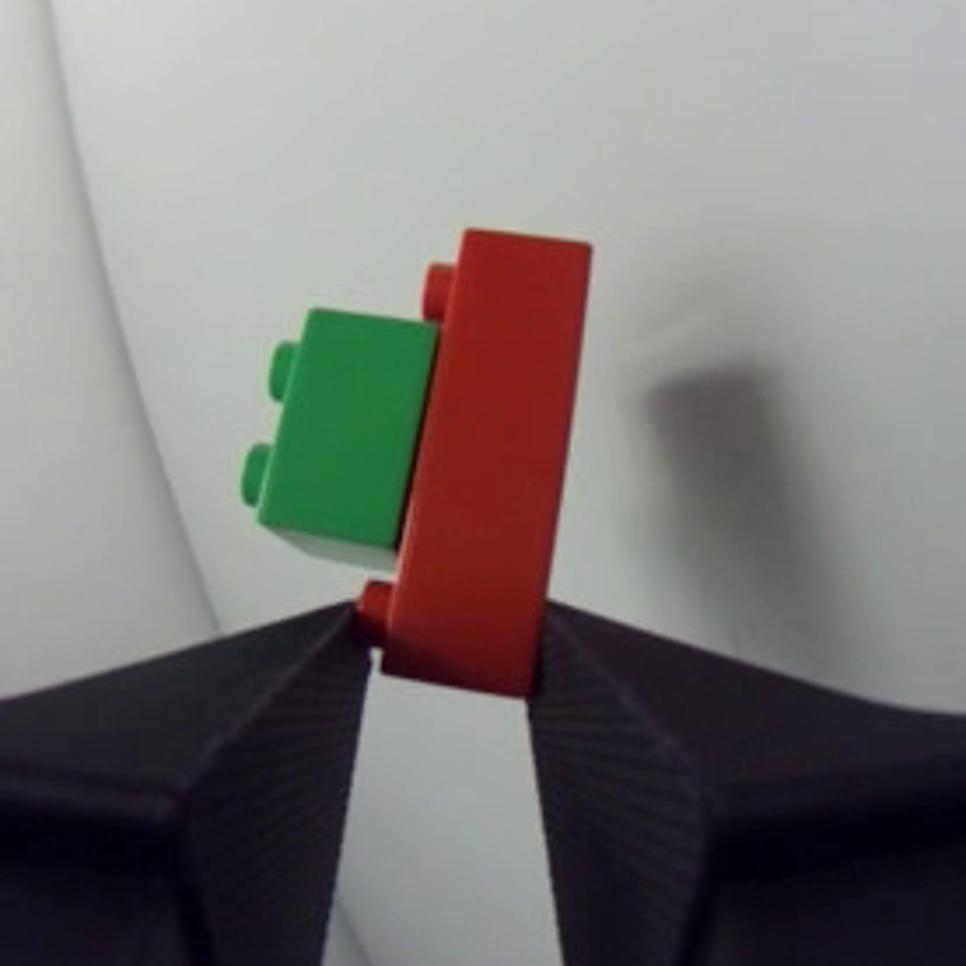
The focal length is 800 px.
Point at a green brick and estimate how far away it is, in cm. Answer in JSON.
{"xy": [344, 460], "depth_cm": 11.3}
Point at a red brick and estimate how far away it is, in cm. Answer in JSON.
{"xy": [484, 467], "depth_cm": 11.1}
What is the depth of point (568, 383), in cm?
11.3
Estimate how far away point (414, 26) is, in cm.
18.1
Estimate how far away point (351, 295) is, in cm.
24.9
